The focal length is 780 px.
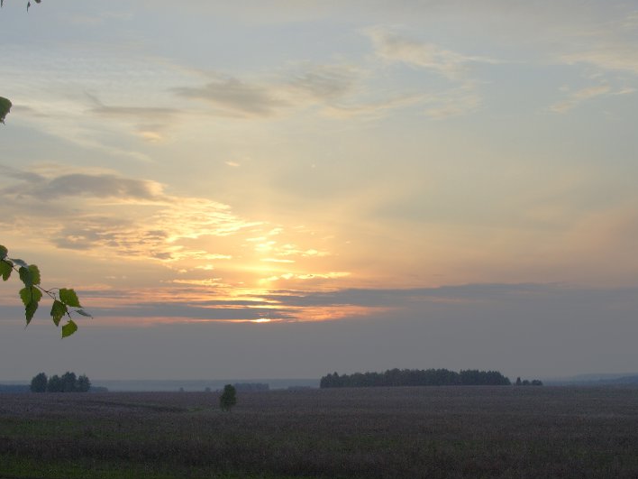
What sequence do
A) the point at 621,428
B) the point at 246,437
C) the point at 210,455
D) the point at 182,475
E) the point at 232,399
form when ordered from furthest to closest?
1. the point at 232,399
2. the point at 621,428
3. the point at 246,437
4. the point at 210,455
5. the point at 182,475

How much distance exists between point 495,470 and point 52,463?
16028mm

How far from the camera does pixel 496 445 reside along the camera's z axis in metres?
37.5

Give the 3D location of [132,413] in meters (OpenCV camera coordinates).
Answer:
(-17.73, 16.59, 75.37)

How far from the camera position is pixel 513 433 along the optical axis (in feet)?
150

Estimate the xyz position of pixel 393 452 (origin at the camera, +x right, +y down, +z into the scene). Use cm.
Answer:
(304, 865, 3146)

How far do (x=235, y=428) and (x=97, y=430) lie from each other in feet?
26.7

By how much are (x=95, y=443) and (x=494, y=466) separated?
1803 centimetres

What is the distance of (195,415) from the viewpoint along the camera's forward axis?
7247 cm

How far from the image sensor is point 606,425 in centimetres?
5427

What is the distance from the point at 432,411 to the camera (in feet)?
257

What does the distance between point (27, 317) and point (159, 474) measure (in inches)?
947

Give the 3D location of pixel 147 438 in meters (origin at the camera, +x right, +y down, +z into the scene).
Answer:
(-8.26, 9.64, 38.18)

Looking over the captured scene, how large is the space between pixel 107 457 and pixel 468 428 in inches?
1074

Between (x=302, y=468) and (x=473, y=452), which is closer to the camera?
(x=302, y=468)

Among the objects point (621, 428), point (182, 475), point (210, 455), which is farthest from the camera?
point (621, 428)

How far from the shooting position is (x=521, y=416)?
67.6 m

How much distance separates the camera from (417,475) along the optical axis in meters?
25.1

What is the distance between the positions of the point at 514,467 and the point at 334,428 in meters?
24.2

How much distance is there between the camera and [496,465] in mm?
27337

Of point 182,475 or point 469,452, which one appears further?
point 469,452

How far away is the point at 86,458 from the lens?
30.4m
